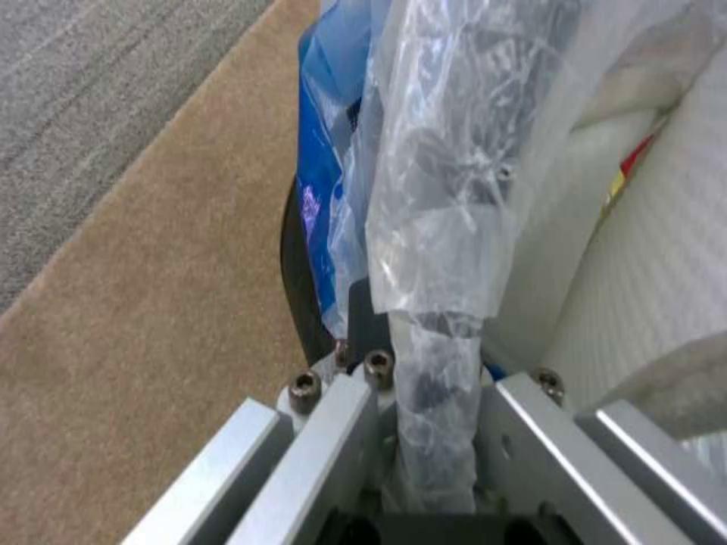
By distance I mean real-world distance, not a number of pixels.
How far does the point at [216, 120] sit from the point at [70, 316]?

23.4 centimeters

What distance is the point at [26, 199] from the camera at?

38.4 centimeters

What's the z-distance of the point at [70, 316] from the camera?

34.6 centimeters

Please tell me the depth of the point at [238, 200] as seen from the camera.

43.1 centimeters

